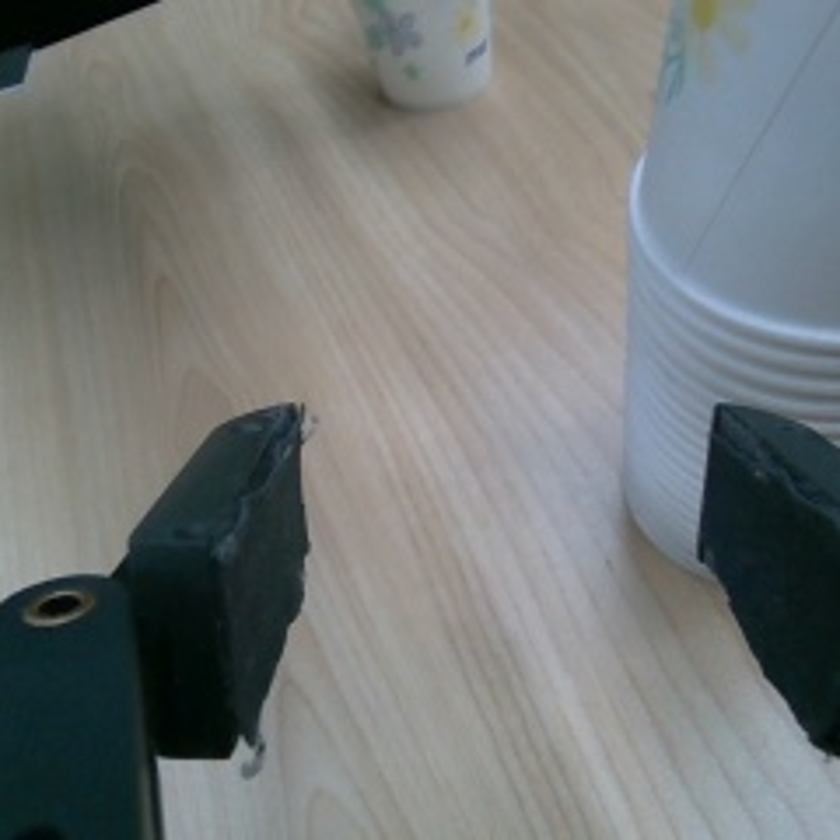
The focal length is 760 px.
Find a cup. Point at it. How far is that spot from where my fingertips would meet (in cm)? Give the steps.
Where the fingertips would meet: at (503, 464), depth ~ 11.2 cm
Cup: at (425, 36), depth ~ 32.0 cm
Forward = object depth - fingertip depth = 32.0 - 11.2 = 20.8 cm
Right of the fingertips ~ -1.6 cm
Down from the fingertips ~ -16.8 cm
Straight-line distance = sqrt(forward**2 + right**2 + down**2) = sqrt(20.8**2 + (-1.6)**2 + (-16.8)**2) = 26.8 cm
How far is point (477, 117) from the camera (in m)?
0.34
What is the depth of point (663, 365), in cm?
15.2
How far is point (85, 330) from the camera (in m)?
0.31
